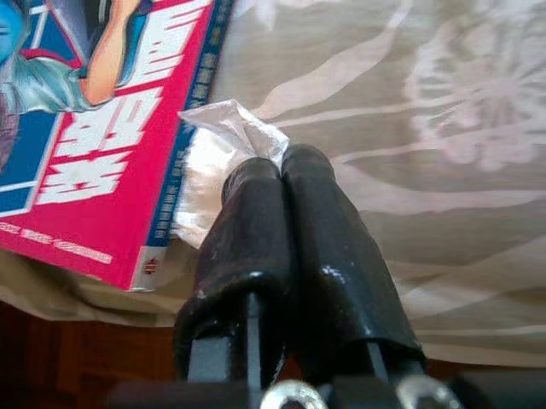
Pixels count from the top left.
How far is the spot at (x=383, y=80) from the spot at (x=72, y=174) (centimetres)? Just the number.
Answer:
11.8
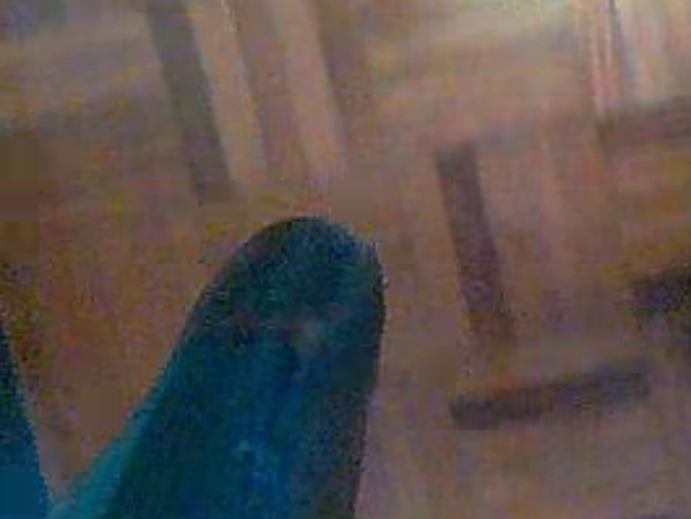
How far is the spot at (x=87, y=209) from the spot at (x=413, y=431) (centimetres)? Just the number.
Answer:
22.9
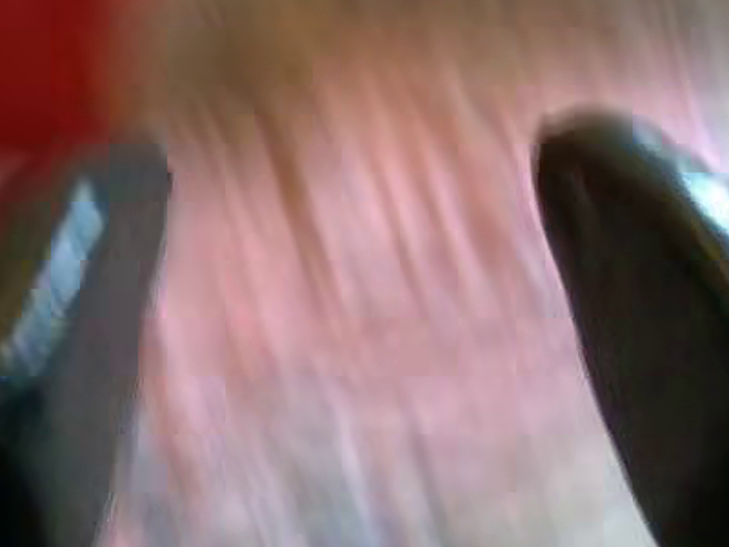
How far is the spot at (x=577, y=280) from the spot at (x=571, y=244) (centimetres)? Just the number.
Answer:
0.4
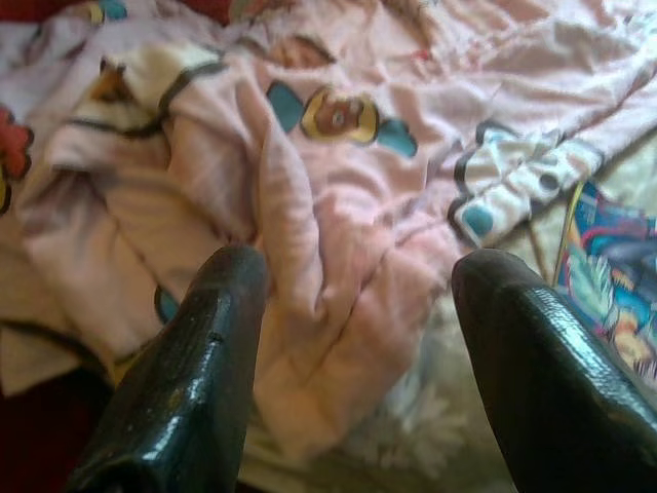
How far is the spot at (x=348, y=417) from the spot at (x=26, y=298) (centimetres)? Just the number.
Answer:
22.5
